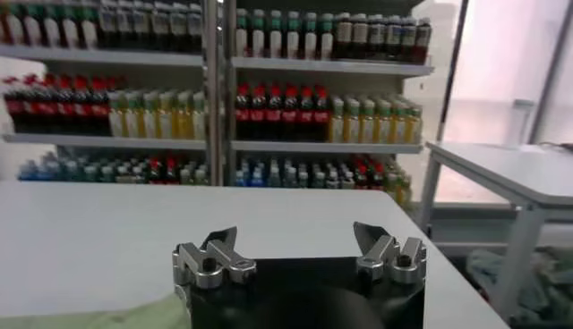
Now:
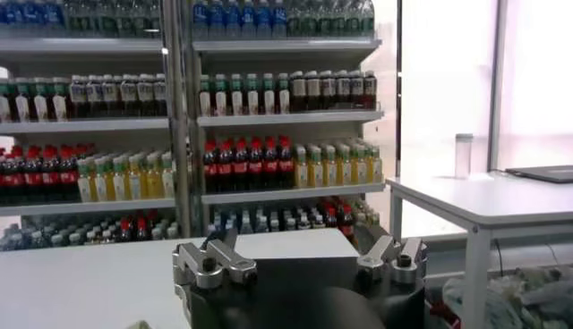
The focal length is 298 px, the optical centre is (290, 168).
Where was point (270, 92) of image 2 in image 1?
[312, 35]
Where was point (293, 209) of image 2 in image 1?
[322, 163]
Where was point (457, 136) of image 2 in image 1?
[516, 102]
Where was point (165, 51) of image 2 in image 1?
out of view
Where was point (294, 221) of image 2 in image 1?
[323, 175]
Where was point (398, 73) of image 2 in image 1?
[460, 24]
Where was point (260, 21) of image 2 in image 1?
out of view
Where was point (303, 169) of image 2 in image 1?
[338, 122]
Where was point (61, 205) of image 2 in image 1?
[93, 137]
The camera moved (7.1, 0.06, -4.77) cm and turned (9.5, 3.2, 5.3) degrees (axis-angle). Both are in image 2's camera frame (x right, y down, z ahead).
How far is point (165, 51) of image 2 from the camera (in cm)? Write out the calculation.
Same point in image 1: out of view, so can't triangulate
Depth: about 115.9 cm
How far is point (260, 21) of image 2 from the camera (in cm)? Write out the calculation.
Same point in image 1: out of view, so can't triangulate
Depth: about 135.7 cm
